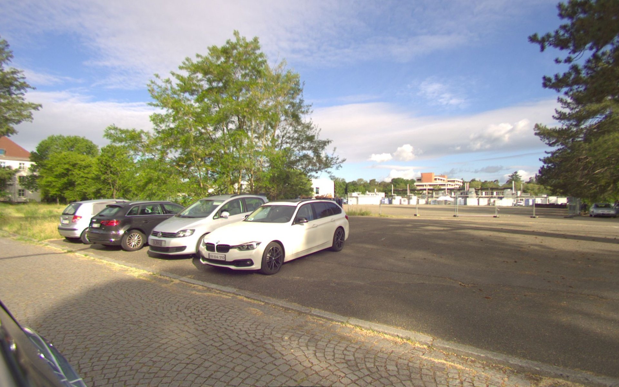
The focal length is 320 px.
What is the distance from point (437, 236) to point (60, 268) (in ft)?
36.4

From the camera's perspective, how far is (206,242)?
260 inches

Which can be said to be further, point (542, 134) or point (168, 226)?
point (542, 134)

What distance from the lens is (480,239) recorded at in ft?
34.4

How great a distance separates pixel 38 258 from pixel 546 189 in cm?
5186

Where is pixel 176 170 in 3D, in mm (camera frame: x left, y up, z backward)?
(6139, 1027, -15402)

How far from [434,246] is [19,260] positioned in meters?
11.2

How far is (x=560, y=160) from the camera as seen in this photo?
3571 centimetres

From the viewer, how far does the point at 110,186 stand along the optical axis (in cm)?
6217

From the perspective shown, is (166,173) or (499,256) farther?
(166,173)

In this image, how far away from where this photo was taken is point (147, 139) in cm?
1550

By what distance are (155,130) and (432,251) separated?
1593 centimetres

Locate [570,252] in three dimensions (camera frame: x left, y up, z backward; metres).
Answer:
(-6.80, -1.49, -8.23)

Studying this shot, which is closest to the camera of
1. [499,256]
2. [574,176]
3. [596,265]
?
[596,265]

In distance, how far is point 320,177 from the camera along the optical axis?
18.5m

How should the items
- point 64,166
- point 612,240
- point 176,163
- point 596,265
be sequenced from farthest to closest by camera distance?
point 64,166
point 176,163
point 612,240
point 596,265

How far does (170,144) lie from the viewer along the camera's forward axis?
1560 centimetres

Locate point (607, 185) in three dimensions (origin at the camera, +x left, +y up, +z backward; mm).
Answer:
(-37354, 761, -39695)

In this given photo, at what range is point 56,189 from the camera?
216ft

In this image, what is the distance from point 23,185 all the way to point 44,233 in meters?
85.9

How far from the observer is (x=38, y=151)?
255 ft

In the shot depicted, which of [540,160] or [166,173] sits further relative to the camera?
[540,160]

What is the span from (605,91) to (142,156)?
1698 centimetres
